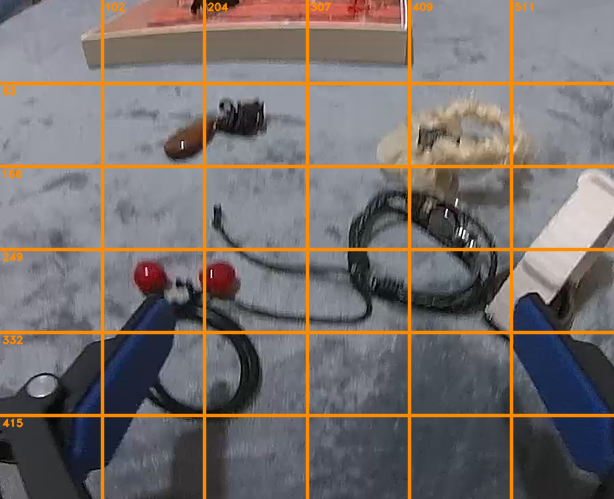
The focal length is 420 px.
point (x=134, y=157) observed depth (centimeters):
25.1
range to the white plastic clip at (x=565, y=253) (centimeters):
14.2
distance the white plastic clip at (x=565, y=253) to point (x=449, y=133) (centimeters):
11.3
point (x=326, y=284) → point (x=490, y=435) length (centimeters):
9.4
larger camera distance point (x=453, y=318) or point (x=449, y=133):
point (x=449, y=133)
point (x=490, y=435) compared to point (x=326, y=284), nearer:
point (x=490, y=435)
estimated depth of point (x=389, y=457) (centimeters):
13.1
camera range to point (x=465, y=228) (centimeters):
19.0
